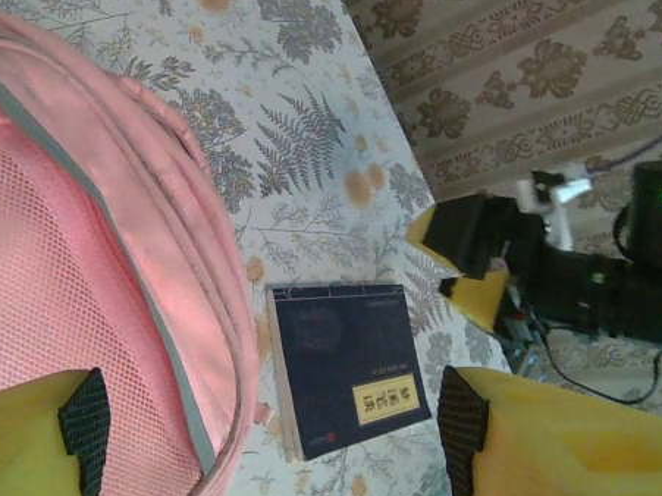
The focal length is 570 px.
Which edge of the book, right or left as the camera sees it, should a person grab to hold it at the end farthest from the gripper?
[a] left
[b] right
[b] right
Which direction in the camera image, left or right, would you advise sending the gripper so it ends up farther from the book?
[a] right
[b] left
[b] left
